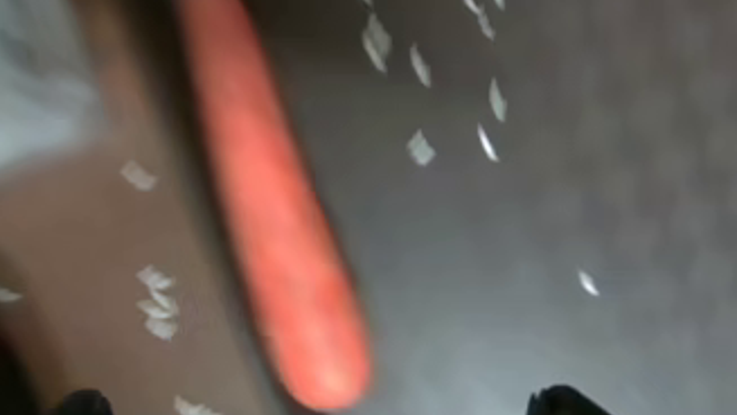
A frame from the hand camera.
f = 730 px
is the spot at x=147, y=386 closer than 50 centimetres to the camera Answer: Yes
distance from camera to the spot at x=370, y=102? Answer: Approx. 22.6 centimetres
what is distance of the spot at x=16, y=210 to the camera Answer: Approx. 23.3 centimetres
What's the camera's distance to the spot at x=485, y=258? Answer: Approx. 23.1 centimetres
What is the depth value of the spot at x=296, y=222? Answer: Approx. 20.7 centimetres
